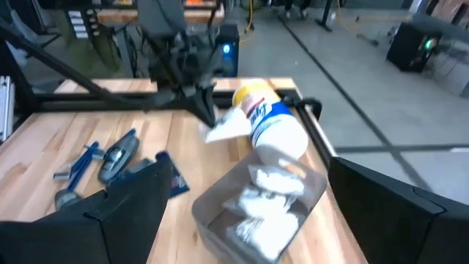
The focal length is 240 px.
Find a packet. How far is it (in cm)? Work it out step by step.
Position in the image: (258, 204)
Edge pixels: (254, 217), (262, 190)
Size in pixels = √((262 - 254)² + (217 - 190)²) = 28 px
Actual size ≈ 4.8 cm
Distance from the camera = focal length · actual size / size in pixels = 240 · 4.8 / 28 = 41.1 cm
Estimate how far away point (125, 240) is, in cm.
6.8
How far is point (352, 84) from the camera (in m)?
2.752
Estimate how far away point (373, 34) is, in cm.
435.1
